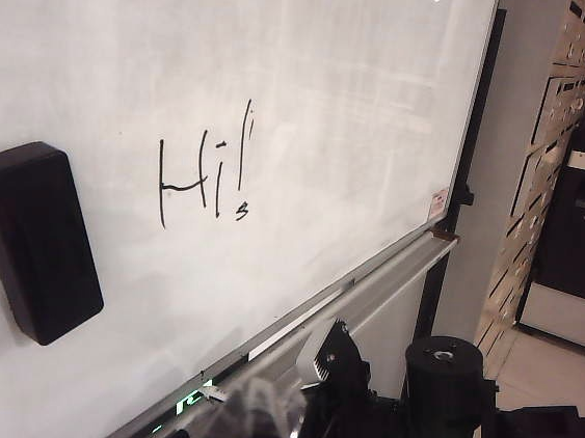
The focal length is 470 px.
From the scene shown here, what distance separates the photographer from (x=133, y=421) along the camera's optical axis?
0.450 meters

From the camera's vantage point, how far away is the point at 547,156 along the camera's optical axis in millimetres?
1272

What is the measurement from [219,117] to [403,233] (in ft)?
1.999

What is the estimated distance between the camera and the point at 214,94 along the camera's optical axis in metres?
0.394

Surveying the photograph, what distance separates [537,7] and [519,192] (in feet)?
1.307

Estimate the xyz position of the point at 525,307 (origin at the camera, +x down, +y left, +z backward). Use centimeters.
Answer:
(45.1, -118.1, -241.5)

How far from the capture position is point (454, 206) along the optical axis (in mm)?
1142

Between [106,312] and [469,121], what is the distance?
2.958 feet

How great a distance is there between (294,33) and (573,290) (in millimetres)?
2101

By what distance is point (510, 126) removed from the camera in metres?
1.020

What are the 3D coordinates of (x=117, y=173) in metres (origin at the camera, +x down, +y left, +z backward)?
(-0.033, 0.127, -0.343)

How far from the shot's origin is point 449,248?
3.325ft

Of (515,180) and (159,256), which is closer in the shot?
(159,256)

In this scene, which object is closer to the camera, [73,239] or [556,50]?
[73,239]

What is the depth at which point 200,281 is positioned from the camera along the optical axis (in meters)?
0.463

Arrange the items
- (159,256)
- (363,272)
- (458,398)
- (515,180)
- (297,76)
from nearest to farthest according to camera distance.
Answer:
(458,398)
(159,256)
(297,76)
(363,272)
(515,180)

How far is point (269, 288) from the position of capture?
578 millimetres

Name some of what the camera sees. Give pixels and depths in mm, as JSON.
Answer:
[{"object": "black eraser block", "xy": [33, 239], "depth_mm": 278}]
